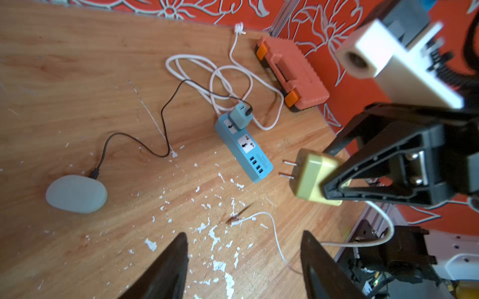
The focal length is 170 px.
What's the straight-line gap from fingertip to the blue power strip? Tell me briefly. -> About 0.273 m from the blue power strip.
